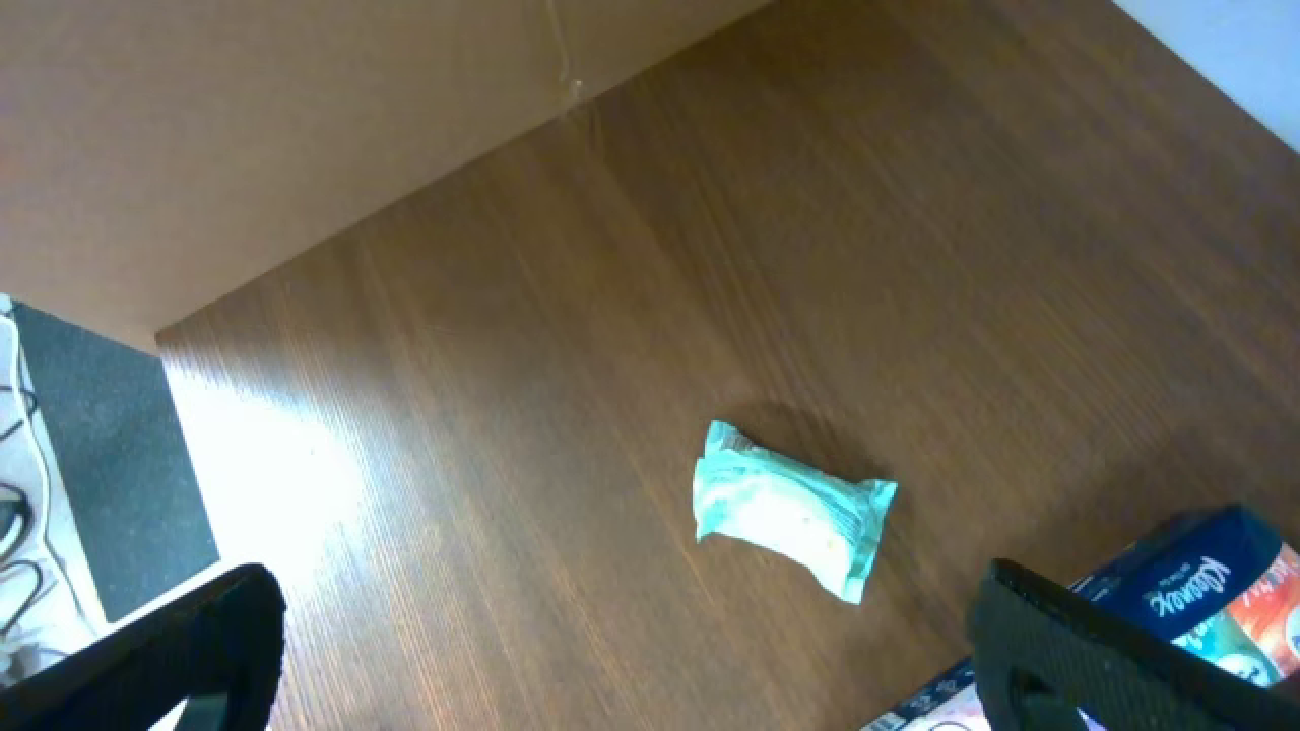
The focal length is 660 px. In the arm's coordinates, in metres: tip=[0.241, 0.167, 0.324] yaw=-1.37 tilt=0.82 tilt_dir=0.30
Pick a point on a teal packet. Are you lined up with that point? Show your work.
Teal packet: pixel (774, 504)
Spot straight below the gripper: (701, 611)
Gap right in the image ~ 0.045 m
Gap up in the image ~ 0.060 m
Image right, in the arm's axes = (cos(yaw), sin(yaw)) = (cos(-1.37), sin(-1.37)) = (0.199, -0.980)
Image up, in the arm's axes = (-sin(yaw), cos(yaw)) = (0.980, 0.199)
Move = gap right * image right + gap up * image up = 0.045 * (0.199, -0.980) + 0.060 * (0.980, 0.199) = (0.068, -0.032) m
Goal = tip + move = (0.241, 0.167) + (0.068, -0.032) = (0.309, 0.135) m
Length of the move = sqrt(0.068**2 + (-0.032)**2) = 0.075 m
Lined up (within 0.02 m)? 0.075 >= 0.02, so no
